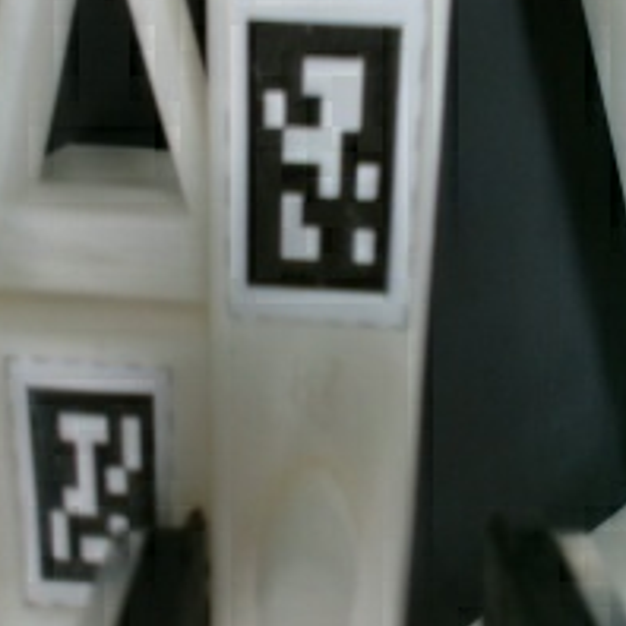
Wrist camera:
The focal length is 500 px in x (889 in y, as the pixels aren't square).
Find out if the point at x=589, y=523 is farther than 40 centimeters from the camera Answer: no
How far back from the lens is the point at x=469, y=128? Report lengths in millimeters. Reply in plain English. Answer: Relative to the camera, the point at x=469, y=128 sits at a depth of 165 millimeters.
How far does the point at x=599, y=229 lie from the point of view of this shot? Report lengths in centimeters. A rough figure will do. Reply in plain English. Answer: The distance from the camera to the point at x=599, y=229 is 17 centimeters.
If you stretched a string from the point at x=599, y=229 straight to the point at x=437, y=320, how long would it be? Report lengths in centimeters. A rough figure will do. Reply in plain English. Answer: A string stretched from the point at x=599, y=229 to the point at x=437, y=320 would measure 6 centimeters.
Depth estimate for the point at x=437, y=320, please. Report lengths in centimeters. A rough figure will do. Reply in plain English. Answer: The point at x=437, y=320 is at a depth of 18 centimeters.
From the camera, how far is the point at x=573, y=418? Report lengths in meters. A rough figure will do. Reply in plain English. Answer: Looking through the camera, the point at x=573, y=418 is about 0.18 meters away.
